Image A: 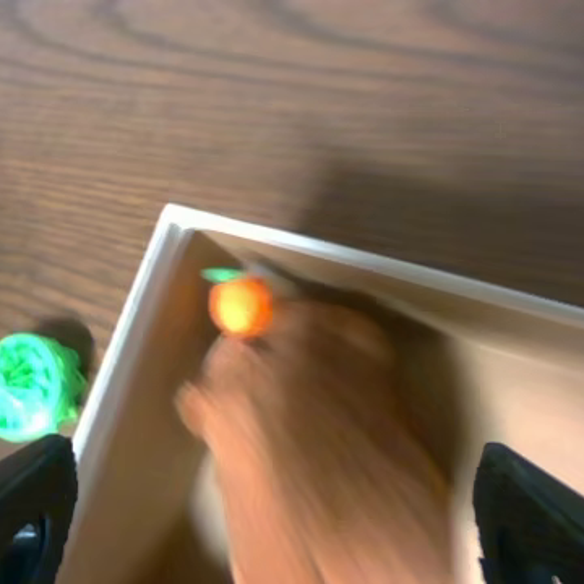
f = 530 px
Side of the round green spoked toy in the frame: left.
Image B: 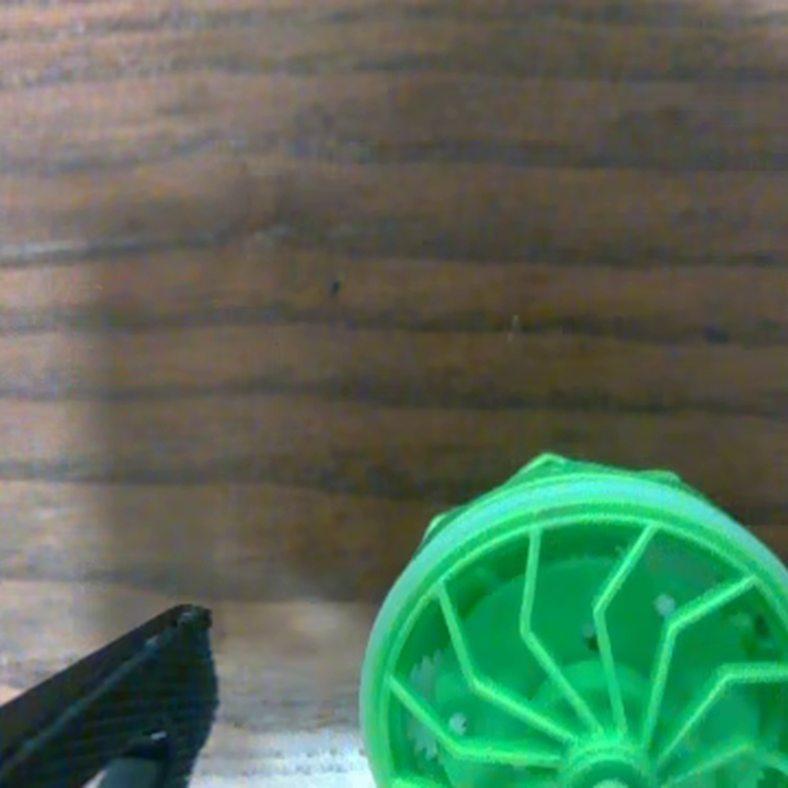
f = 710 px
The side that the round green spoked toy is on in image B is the right.
